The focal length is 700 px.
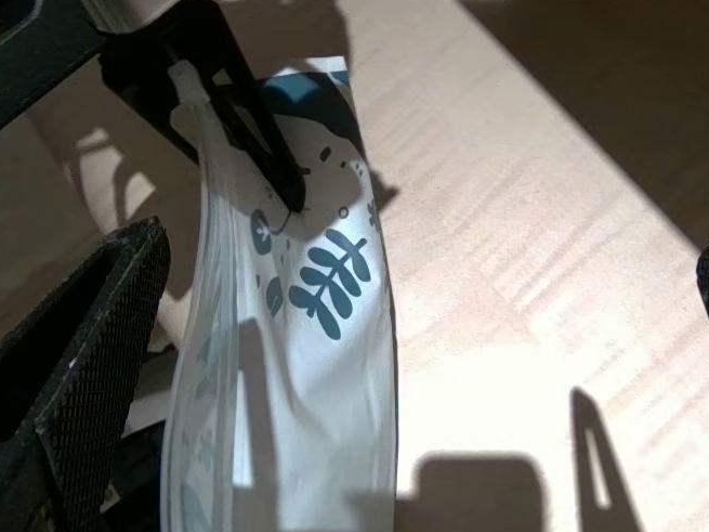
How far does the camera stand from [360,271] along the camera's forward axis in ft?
0.846

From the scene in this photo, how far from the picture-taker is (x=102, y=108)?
369 millimetres

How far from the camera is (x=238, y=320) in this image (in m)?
0.207

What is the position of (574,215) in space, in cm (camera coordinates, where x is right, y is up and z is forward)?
(9.7, 2.2, 30.7)

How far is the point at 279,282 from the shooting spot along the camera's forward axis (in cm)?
23.1

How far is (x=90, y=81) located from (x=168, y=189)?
0.276ft

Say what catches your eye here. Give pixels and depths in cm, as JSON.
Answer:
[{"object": "bag", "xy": [300, 366], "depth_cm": 23.5}]

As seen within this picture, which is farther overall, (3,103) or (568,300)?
(568,300)

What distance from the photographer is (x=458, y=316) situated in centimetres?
30.2

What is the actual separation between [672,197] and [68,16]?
0.808ft

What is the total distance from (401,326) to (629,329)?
9.6 cm

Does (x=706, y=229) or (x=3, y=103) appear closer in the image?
(x=3, y=103)

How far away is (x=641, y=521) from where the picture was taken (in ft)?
0.874

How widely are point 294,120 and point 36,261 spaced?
1.153m

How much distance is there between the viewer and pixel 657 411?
0.278m

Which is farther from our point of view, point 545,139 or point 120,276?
point 545,139

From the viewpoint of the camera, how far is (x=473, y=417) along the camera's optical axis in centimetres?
28.9

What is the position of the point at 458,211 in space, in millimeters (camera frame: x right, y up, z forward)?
(47, 24, 316)
